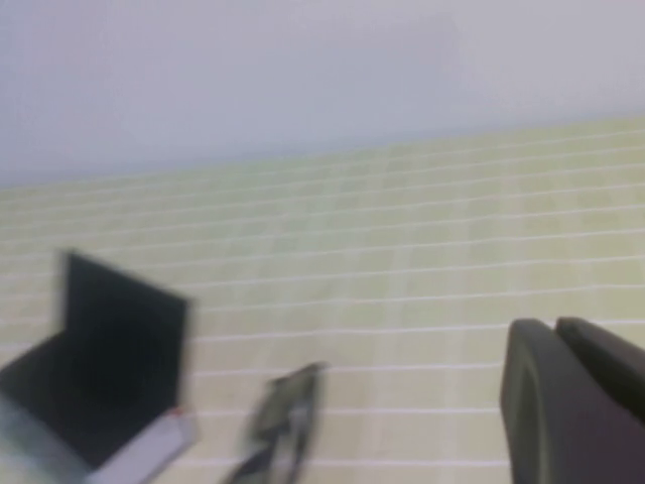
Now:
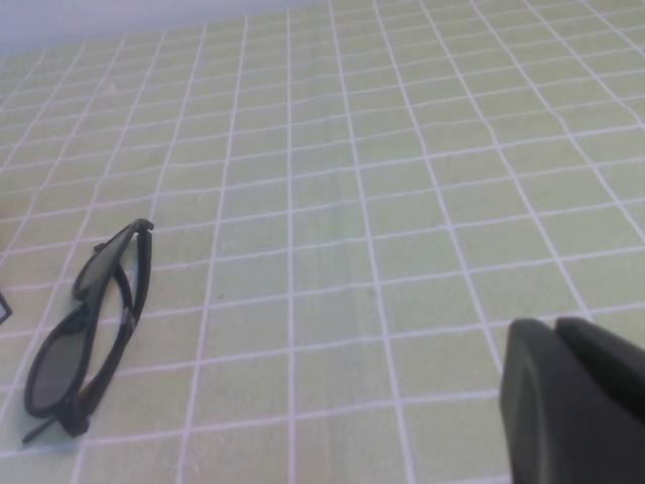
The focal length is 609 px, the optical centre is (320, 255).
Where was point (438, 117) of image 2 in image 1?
[615, 280]
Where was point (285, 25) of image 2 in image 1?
[455, 158]
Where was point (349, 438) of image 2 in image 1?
out of view
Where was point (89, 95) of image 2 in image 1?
[272, 215]
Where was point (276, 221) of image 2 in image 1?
[443, 377]
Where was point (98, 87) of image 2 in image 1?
[280, 207]
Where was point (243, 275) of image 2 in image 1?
[409, 434]
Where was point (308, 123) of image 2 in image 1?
[476, 270]
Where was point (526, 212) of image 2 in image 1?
out of view
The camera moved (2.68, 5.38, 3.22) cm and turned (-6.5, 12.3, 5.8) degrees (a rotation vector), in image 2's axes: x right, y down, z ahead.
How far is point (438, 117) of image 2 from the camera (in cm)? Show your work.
In image 1: (615, 280)
Lens distortion: small
With the camera's turn undone = (615, 280) rotated by (6.5, -12.3, -5.8) degrees = (465, 190)
Shift in y = 190 − 117 = 73 px
Pixels from centre = 190 − 255 = -65 px
Depth = (focal length × move down − pixels from centre × move ahead) ÷ shift = (609 × 5.38 − (-65) × 3.22) ÷ 73 = (3276.42 − (-209.3)) ÷ 73 = 3485.72 ÷ 73 = 47.7 cm
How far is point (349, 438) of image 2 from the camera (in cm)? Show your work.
In image 1: out of view, so can't triangulate
Depth ≈ 27.4 cm
